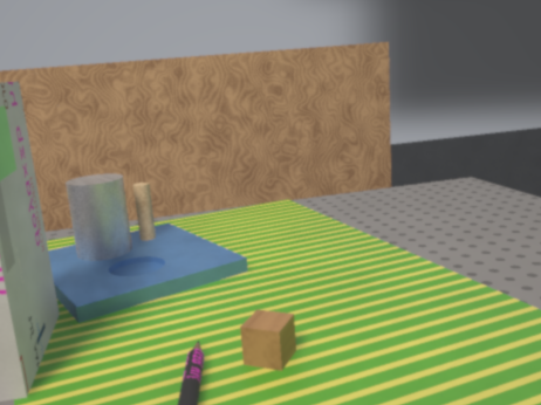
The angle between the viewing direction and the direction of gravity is 76 degrees.
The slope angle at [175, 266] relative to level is 0 degrees.
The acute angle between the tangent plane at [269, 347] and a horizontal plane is 90 degrees.
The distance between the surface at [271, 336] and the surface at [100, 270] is 16 centimeters.
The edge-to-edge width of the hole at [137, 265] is 4 centimeters.
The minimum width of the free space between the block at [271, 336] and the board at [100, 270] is 9 centimeters.
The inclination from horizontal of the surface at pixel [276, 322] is 1 degree.
